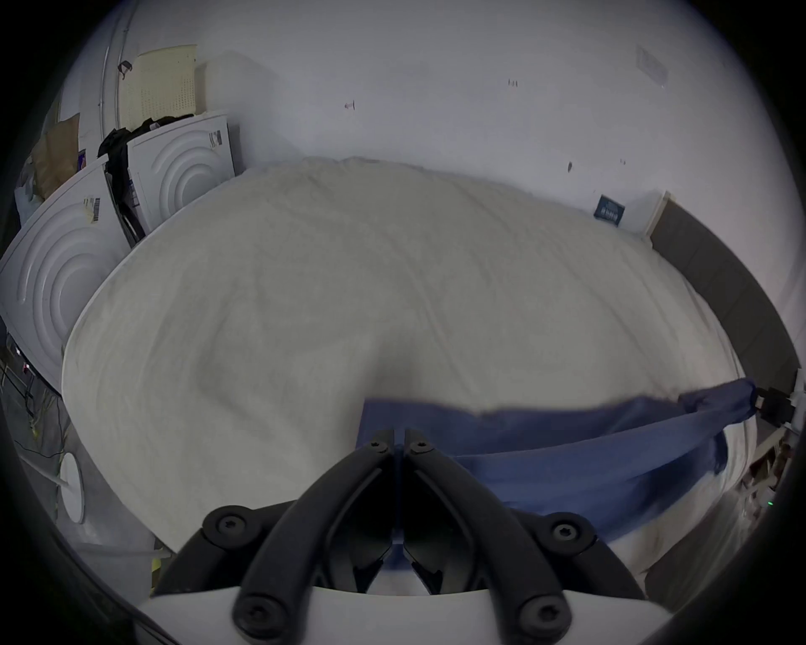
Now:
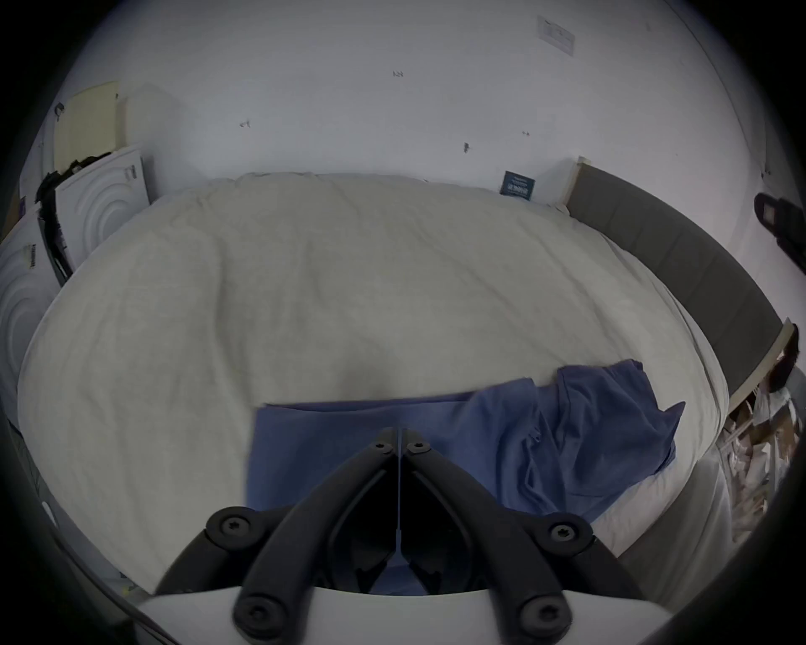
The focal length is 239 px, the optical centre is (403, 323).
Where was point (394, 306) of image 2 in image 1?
[573, 338]
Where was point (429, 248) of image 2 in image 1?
[576, 282]
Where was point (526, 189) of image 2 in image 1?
[616, 216]
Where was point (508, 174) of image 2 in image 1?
[603, 198]
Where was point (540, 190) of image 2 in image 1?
[628, 218]
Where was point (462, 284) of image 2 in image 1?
[605, 322]
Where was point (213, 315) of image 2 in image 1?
[419, 324]
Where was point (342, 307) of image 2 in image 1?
[540, 334]
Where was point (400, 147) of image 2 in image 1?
[509, 156]
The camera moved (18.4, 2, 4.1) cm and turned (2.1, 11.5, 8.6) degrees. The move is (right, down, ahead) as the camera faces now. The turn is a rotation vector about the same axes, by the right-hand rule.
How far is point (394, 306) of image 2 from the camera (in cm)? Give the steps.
Same point in image 1: (573, 338)
Lens distortion: too large to triangulate
Estimated depth ≈ 27.3 cm
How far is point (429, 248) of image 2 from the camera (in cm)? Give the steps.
Same point in image 1: (576, 282)
Lens distortion: too large to triangulate
Estimated depth ≈ 38.3 cm
